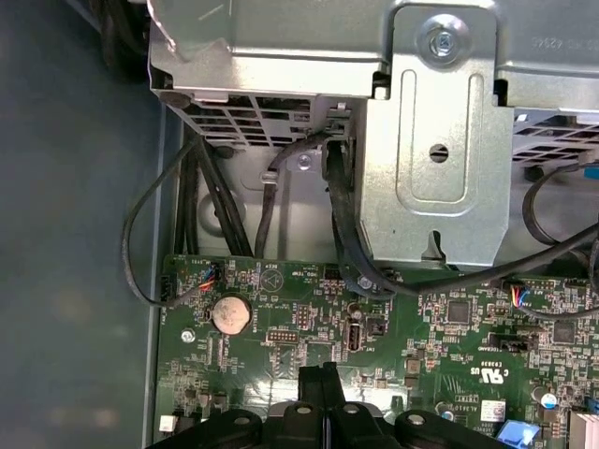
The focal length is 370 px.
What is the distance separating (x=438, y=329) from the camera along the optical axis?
0.659 feet

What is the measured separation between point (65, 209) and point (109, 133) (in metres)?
0.04

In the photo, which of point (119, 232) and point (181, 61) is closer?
point (181, 61)

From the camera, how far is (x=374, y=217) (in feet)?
0.39

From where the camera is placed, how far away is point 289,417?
0.10m

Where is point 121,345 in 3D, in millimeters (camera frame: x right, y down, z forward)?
(-80, 53, 167)

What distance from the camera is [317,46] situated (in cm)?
12.1

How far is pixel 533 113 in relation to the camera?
0.412 ft

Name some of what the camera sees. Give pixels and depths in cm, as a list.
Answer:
- drive cage [440, 139]: 12.0 cm

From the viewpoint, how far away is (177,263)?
0.20 meters

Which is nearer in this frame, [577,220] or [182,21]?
[182,21]

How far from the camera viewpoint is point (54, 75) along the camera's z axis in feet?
0.38

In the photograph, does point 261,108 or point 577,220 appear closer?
point 261,108

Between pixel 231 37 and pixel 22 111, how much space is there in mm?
66

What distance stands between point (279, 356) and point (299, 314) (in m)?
0.03

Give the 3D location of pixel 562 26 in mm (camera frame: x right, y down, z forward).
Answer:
(86, -65, 119)

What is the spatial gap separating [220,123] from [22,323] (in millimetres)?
105

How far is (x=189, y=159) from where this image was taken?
0.22 m
